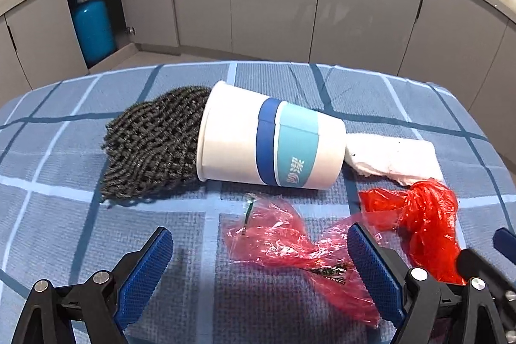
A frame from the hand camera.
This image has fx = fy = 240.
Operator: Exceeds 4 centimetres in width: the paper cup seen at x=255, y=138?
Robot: yep
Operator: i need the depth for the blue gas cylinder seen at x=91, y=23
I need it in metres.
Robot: 1.099 metres
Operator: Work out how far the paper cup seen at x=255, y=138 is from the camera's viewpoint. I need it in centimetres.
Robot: 13.6 centimetres
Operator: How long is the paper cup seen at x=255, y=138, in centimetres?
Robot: 8.8 centimetres
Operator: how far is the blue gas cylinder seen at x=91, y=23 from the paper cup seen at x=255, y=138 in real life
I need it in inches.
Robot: 68.1 inches
